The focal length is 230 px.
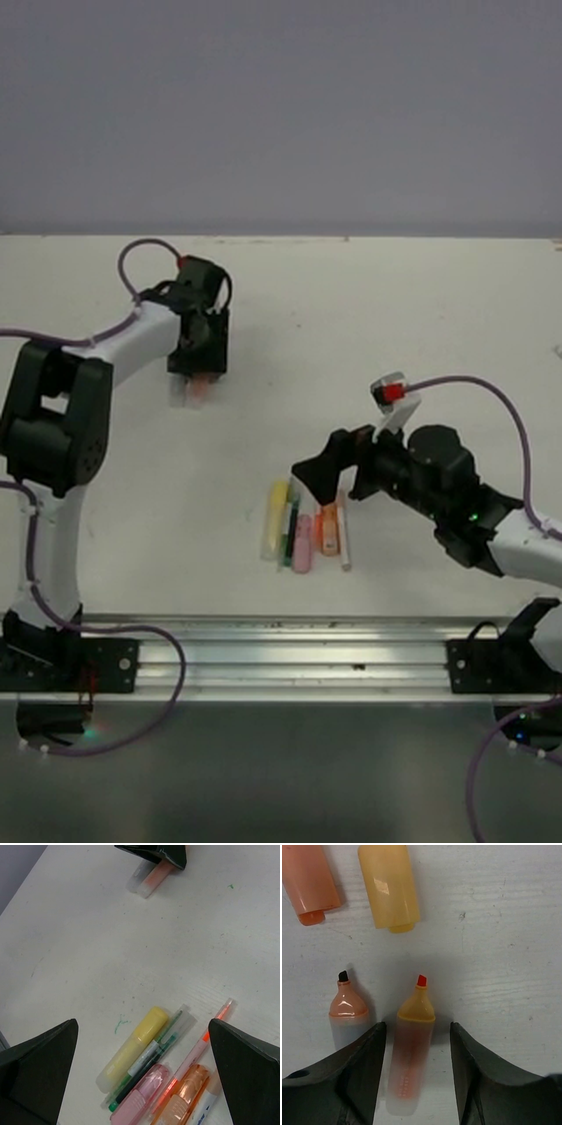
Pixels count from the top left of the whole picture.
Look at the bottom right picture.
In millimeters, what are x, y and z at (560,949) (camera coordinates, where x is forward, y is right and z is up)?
(133, 84, 22)

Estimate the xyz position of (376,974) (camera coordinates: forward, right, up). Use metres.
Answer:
(0.140, -0.028, 0.006)

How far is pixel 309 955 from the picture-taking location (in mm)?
136

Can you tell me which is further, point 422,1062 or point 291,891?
point 422,1062

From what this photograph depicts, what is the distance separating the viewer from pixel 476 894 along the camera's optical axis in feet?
0.407

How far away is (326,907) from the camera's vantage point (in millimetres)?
113

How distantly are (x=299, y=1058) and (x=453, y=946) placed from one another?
0.130m

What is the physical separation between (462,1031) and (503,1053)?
0.191 feet

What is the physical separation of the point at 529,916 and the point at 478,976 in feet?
0.146

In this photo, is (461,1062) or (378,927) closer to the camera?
(461,1062)

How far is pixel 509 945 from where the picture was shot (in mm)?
133

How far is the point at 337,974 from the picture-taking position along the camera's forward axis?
0.459ft

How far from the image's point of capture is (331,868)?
0.121 metres

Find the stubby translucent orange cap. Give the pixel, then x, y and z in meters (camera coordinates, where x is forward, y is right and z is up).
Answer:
(307, 883), at (0.107, -0.053, 0.047)

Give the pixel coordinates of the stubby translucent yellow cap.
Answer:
[389, 886]

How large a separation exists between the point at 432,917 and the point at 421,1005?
51 millimetres

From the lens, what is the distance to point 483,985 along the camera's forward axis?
14.2 centimetres

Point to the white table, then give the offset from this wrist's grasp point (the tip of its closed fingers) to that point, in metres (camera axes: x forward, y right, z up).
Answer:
(523,932), offset (-0.018, 0.060, 0.056)

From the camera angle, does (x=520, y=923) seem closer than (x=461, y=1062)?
No

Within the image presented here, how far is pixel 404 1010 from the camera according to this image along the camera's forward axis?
13.7 centimetres
